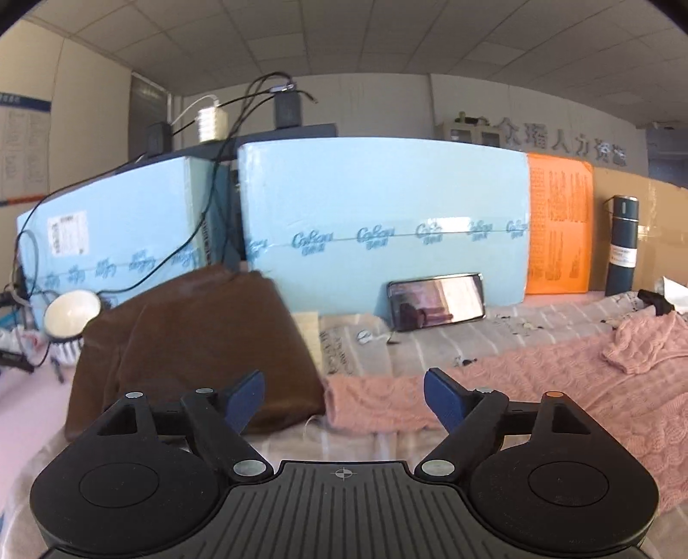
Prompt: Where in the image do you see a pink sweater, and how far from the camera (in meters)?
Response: (559, 379), 0.27 meters

